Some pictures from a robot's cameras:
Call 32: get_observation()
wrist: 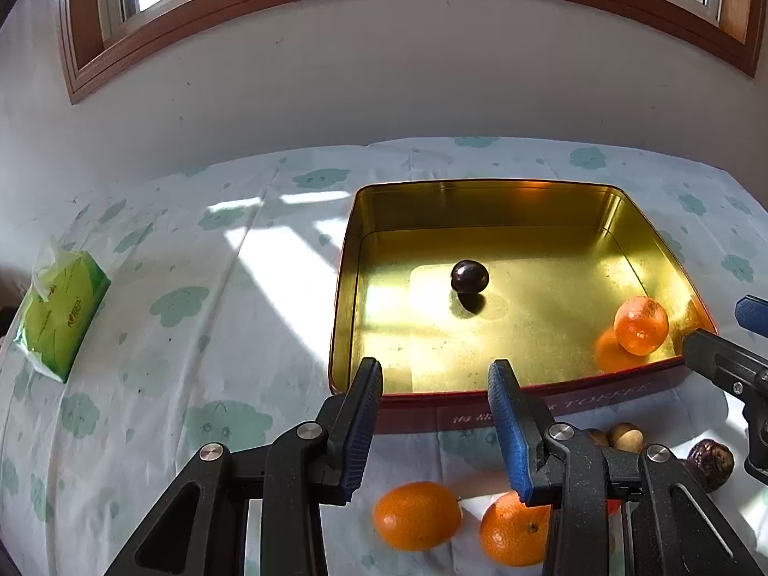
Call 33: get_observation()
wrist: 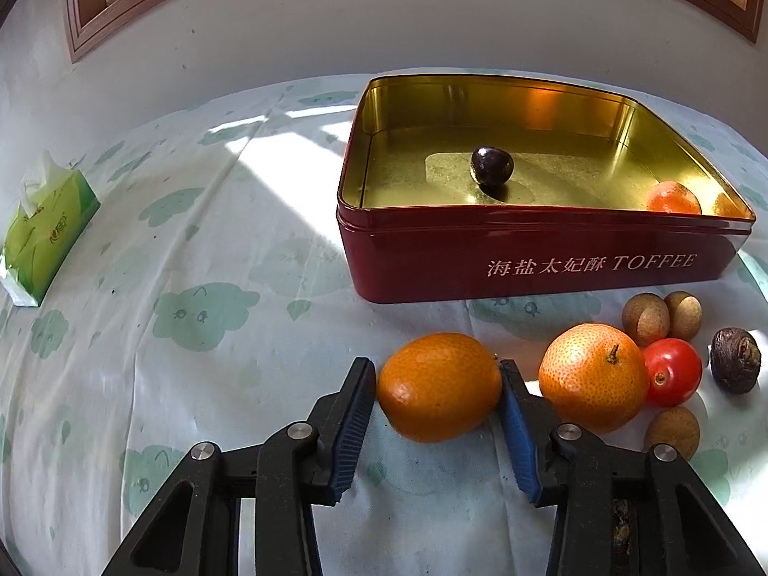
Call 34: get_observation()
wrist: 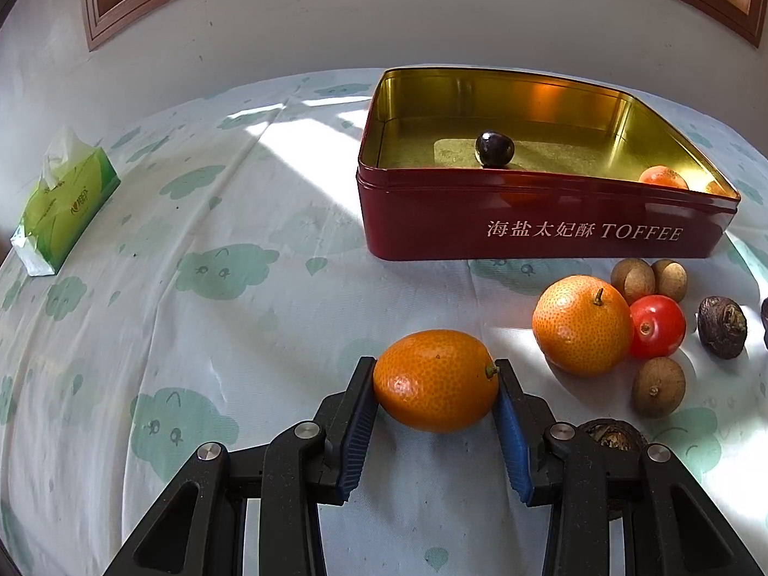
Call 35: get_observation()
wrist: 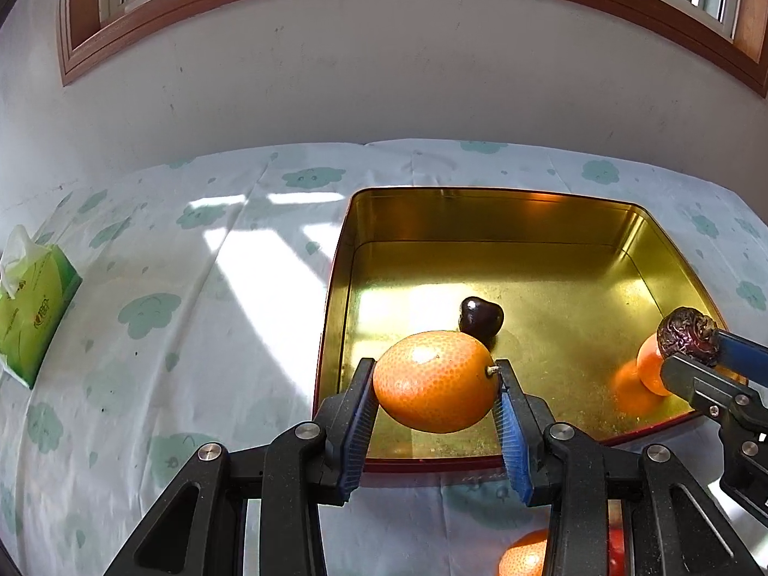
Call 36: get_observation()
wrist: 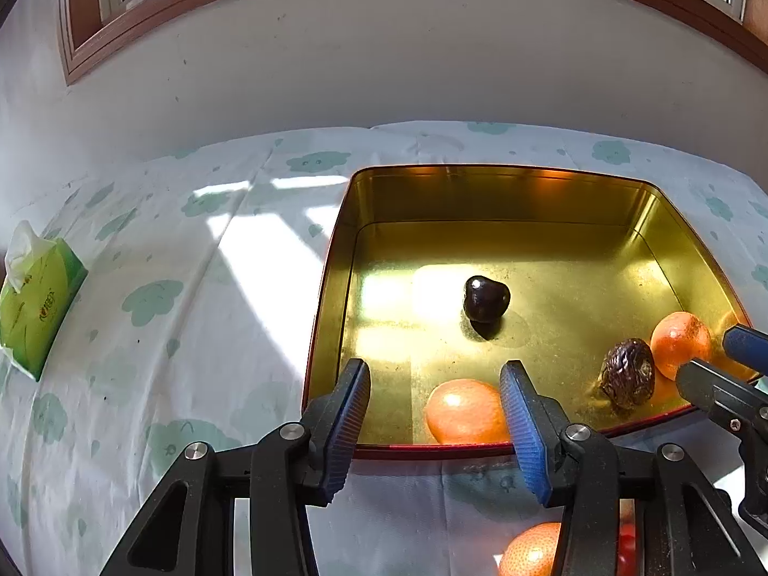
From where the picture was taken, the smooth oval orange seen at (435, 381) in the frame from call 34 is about 9.2 cm away.
